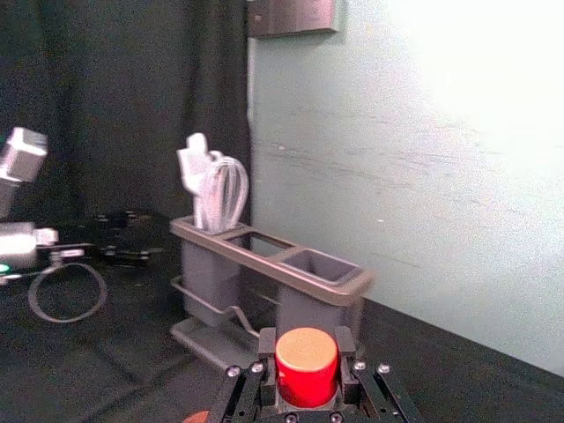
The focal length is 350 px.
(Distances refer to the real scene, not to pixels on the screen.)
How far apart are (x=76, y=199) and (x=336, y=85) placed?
68.4cm

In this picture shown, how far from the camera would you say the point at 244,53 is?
95.4 centimetres

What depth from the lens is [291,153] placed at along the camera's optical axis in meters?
0.97

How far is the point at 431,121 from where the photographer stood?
28.83 inches

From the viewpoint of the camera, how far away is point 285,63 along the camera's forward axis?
922mm

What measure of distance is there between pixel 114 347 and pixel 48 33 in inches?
25.60

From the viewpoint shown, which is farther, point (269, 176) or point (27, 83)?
point (269, 176)

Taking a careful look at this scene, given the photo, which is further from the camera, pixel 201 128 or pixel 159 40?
pixel 201 128

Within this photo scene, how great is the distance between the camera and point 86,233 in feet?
1.50

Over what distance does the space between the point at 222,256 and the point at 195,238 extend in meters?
0.04

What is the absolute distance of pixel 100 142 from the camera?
2.701 feet

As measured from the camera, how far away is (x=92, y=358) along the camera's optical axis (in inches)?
16.17

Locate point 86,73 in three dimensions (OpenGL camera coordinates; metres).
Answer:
(-0.431, 0.308, -0.763)

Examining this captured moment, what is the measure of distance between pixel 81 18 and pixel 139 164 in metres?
0.34

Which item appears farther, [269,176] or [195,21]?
[269,176]

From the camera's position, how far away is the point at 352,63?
809 millimetres

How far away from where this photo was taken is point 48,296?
514mm

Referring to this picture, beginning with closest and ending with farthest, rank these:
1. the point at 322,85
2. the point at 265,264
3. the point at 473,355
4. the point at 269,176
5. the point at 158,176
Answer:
the point at 265,264 < the point at 473,355 < the point at 322,85 < the point at 158,176 < the point at 269,176

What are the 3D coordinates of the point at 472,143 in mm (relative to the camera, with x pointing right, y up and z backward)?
(385, 139, -694)

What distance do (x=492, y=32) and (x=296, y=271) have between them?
0.63 meters

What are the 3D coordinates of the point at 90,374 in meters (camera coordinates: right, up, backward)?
(-0.217, -0.185, -0.390)

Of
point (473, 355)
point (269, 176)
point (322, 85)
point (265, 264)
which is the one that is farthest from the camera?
point (269, 176)

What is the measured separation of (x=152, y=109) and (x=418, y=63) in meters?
0.64
